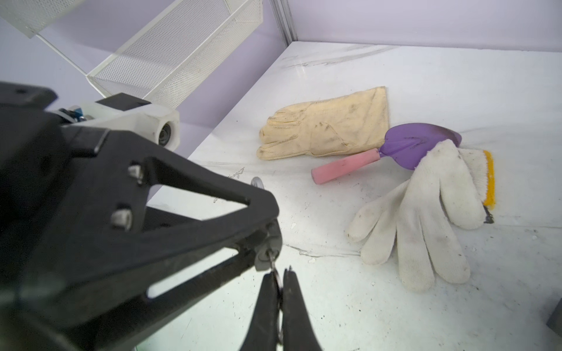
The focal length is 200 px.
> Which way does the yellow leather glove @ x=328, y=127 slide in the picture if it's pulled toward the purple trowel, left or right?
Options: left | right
right
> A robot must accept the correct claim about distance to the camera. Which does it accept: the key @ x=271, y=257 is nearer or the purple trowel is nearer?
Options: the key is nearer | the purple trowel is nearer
the key is nearer
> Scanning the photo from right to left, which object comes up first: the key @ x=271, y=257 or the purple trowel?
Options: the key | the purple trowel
the purple trowel
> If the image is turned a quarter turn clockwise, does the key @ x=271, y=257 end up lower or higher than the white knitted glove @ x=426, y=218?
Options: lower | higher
higher
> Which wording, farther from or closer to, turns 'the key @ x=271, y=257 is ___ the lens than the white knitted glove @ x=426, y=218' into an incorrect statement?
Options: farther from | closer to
farther from
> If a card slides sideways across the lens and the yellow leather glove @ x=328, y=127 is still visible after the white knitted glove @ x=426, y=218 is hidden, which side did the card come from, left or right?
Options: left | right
right
